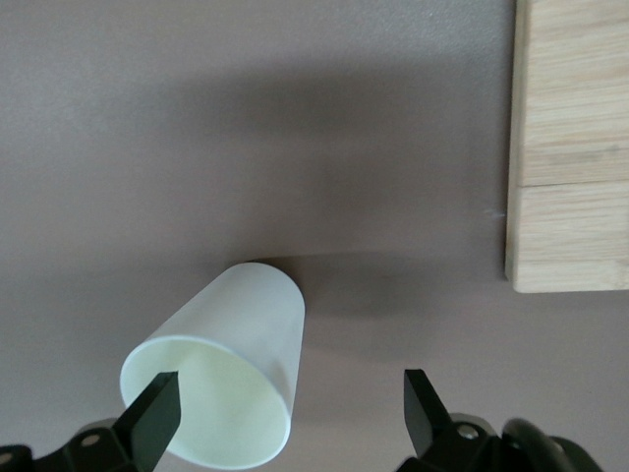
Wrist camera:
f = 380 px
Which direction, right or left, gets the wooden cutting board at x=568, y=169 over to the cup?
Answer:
left
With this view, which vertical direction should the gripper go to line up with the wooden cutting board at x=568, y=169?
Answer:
up
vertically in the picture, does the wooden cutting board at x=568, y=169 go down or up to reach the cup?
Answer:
down
